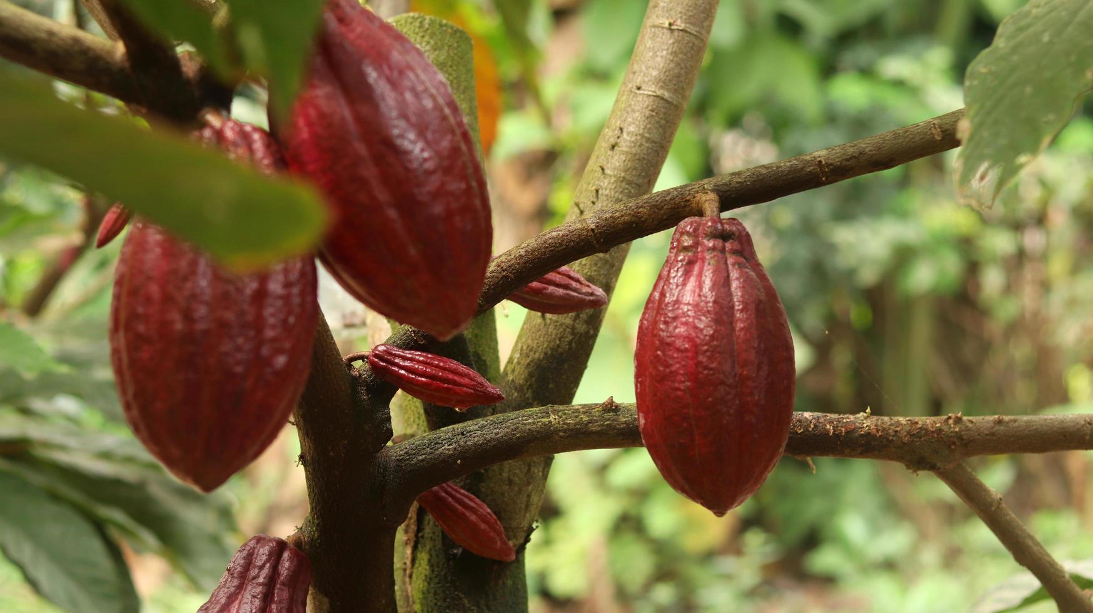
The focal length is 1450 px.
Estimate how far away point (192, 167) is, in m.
0.472
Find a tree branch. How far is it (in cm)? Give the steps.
Pixel: (684, 206)
Edges: (361, 371), (959, 114)
Span in pixels = √((959 − 361)² + (371 − 114)²) = 651 px
Actual span ≈ 34.8 cm
Depth = focal length × actual span ÷ span in pixels = 1450 × 34.8 ÷ 651 = 77.5 cm
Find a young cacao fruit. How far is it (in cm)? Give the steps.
Pixel: (209, 341)
Edges: (202, 488), (222, 125)
Span in pixels = √((222 − 202)² + (488 − 125)²) = 364 px
Actual span ≈ 15.8 cm
Depth = focal length × actual span ÷ span in pixels = 1450 × 15.8 ÷ 364 = 62.9 cm
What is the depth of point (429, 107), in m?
0.655
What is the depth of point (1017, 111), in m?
0.693
